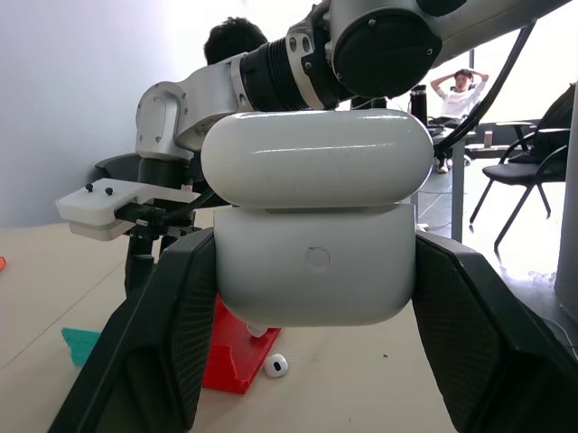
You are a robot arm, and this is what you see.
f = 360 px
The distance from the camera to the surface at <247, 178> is 3 in.
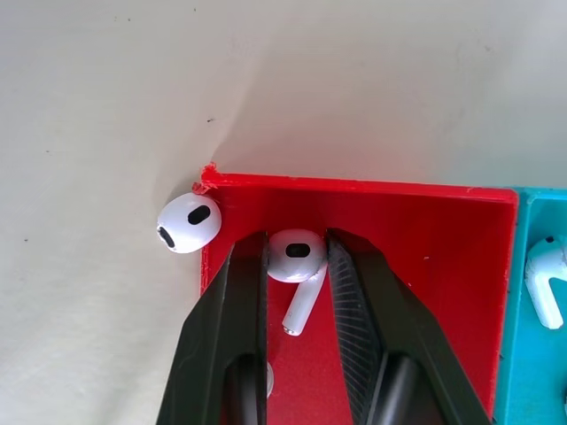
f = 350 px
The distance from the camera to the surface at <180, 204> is 4 in.
